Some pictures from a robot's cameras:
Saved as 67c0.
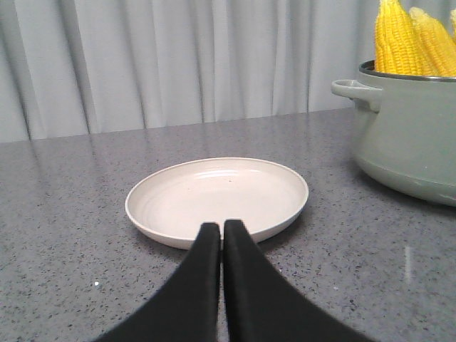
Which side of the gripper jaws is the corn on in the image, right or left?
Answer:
right
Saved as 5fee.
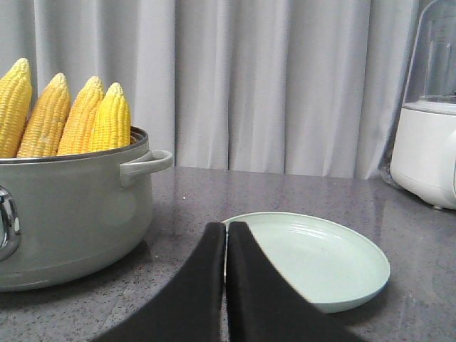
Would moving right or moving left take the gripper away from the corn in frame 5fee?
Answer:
right
